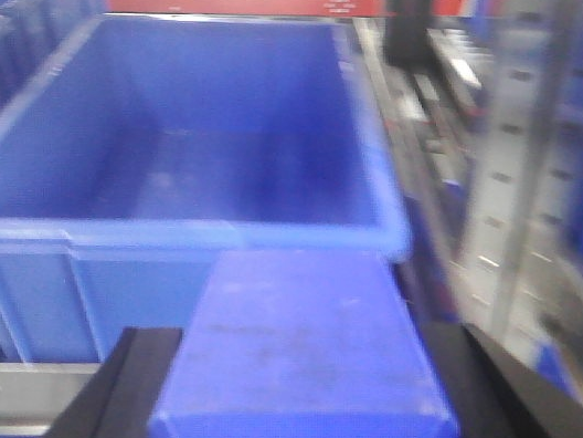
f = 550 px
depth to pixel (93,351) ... 47 cm
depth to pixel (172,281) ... 40 cm
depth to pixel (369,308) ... 10 cm
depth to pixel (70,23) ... 95 cm
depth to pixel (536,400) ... 8 cm
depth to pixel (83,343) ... 46 cm
